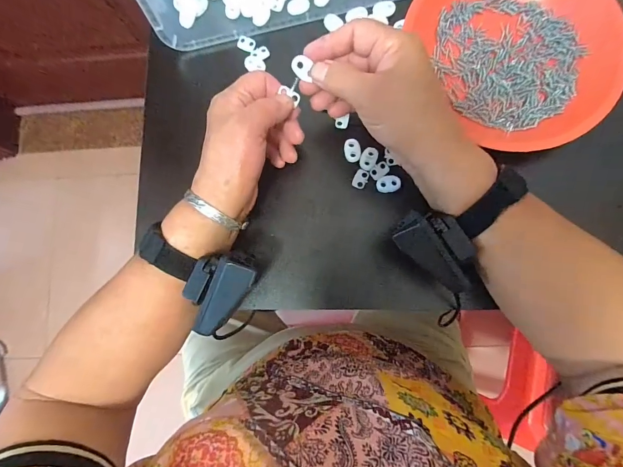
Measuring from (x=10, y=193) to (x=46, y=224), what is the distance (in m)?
0.15

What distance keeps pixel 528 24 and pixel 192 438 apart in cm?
46.5

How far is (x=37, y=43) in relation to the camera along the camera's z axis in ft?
3.58

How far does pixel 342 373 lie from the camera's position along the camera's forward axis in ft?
0.97

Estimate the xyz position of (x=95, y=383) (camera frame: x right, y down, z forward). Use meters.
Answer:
(-0.166, 0.116, 0.251)

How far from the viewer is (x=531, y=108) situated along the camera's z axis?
308 mm

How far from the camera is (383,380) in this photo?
272 millimetres

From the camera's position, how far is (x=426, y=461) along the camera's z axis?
7.52 inches

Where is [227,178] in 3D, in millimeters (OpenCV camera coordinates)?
(-62, -40, 240)

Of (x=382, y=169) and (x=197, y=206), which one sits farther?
(x=382, y=169)

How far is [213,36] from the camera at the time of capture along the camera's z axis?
0.34 metres

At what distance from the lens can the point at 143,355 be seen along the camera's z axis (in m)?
0.26

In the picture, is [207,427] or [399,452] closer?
[399,452]

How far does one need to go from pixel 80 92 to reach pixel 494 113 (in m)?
1.56

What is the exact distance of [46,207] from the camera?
1254 mm

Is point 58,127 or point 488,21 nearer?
point 488,21

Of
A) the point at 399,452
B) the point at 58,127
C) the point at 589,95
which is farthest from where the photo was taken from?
the point at 58,127

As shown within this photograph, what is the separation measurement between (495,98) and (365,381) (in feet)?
0.94

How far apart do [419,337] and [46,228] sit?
4.675 feet

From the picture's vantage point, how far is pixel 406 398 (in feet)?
0.81

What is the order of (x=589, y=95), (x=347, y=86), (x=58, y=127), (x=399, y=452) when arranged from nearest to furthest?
(x=399, y=452)
(x=347, y=86)
(x=589, y=95)
(x=58, y=127)

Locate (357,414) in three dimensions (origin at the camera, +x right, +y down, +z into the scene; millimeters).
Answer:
(33, 131, 235)

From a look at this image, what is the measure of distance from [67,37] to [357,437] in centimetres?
151.9
